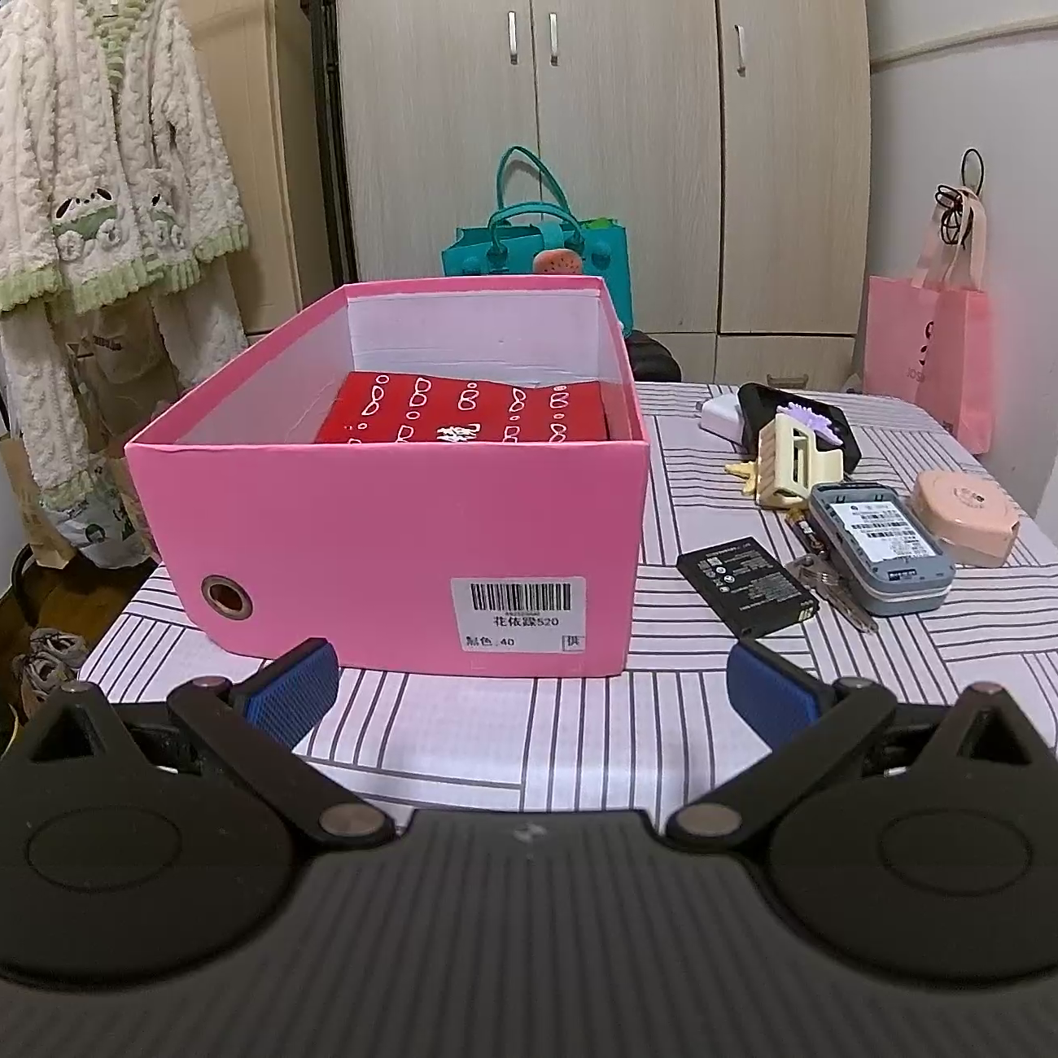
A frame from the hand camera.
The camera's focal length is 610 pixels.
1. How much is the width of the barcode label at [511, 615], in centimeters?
My estimate is 5.0cm.
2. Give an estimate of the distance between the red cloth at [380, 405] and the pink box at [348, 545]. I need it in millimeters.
Straight line: 246mm.
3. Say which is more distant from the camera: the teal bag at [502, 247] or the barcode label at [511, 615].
The teal bag lies farther out.
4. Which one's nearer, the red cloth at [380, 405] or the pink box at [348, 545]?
The pink box is nearer the lens.
